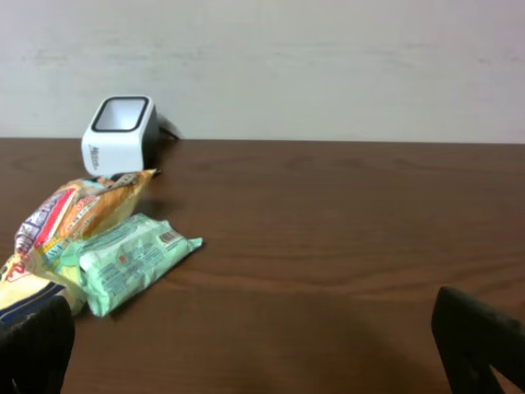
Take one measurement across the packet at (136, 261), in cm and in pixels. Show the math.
True size ≈ 6.6 cm
Opposite edges: (114, 226), (151, 283)
Size in the image = √((151 - 114)² + (283 - 226)²) = 68 px
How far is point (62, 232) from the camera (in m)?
0.31
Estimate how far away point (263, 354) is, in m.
0.27
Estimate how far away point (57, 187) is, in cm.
49.2
